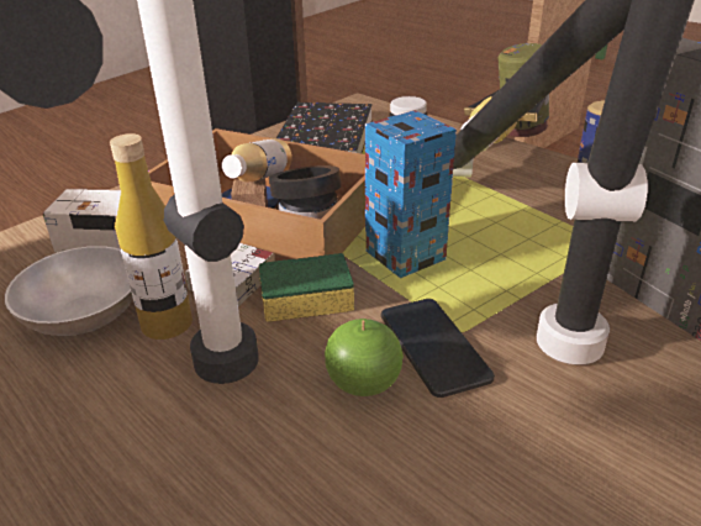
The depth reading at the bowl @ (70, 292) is 786 mm.
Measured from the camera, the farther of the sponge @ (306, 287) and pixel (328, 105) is pixel (328, 105).
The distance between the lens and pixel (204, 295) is 612 mm.
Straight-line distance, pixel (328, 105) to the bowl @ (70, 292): 637 mm.
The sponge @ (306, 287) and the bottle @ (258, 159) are 239 mm apart.
